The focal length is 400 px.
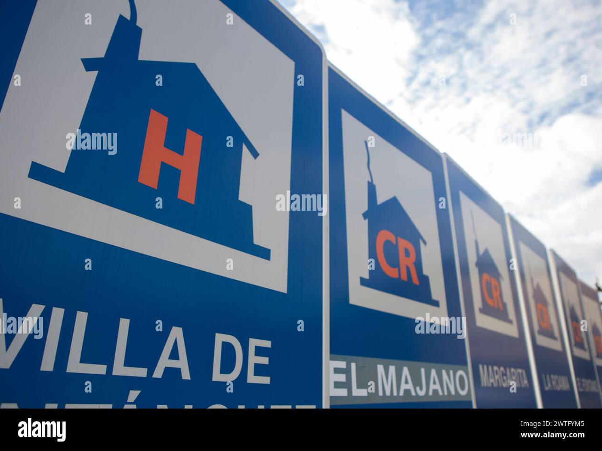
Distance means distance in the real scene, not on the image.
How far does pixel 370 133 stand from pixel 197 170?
1522mm

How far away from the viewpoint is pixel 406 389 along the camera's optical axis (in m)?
2.38

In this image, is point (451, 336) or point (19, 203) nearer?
point (19, 203)

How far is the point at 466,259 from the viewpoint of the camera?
3.60 m

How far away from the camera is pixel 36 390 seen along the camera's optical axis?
1.13m

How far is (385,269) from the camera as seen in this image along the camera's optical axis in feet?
8.48

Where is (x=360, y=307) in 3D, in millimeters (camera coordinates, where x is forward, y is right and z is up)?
(2305, 344, -473)

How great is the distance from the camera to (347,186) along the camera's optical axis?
250cm

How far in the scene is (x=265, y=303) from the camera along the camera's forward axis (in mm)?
1818

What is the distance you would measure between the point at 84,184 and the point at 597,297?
8774 millimetres

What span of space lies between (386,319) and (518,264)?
2.91 meters

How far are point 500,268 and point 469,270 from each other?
886mm

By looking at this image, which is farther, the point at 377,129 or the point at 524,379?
the point at 524,379

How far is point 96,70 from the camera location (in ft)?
4.85

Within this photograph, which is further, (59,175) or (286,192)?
(286,192)

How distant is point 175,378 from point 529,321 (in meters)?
4.21

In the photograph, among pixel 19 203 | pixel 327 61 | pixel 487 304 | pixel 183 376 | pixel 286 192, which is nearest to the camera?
pixel 19 203

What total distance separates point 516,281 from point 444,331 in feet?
6.63

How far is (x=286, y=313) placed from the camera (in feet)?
6.21

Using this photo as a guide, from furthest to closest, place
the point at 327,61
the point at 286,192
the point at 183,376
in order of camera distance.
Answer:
1. the point at 327,61
2. the point at 286,192
3. the point at 183,376

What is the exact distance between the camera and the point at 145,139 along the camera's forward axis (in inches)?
61.8

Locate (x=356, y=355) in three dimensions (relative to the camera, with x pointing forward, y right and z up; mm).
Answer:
(2180, 300, -706)

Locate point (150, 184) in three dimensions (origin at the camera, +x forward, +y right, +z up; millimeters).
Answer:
(1536, -577, 156)
